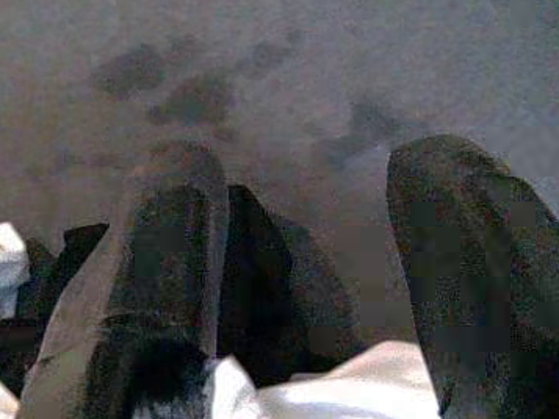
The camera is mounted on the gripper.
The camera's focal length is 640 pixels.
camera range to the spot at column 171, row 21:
0.365 meters
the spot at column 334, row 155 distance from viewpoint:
0.323 meters
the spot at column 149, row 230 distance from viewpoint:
0.068 meters
